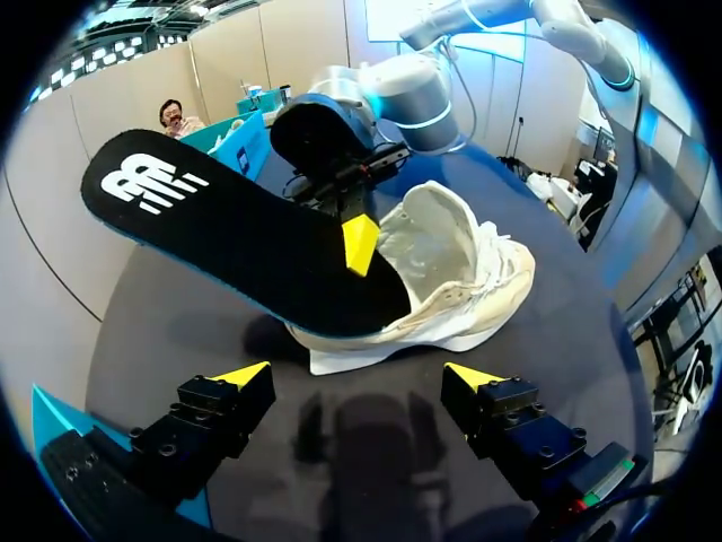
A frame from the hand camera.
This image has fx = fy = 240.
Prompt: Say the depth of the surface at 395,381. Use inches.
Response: about 8.5 inches

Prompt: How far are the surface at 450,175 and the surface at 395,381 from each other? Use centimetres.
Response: about 43.5 centimetres

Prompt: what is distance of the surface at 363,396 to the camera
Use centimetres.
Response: about 20.8 centimetres

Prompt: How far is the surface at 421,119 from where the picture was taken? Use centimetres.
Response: about 26.5 centimetres

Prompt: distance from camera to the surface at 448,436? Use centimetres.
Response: about 17.5 centimetres

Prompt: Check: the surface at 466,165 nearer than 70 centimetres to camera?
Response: yep

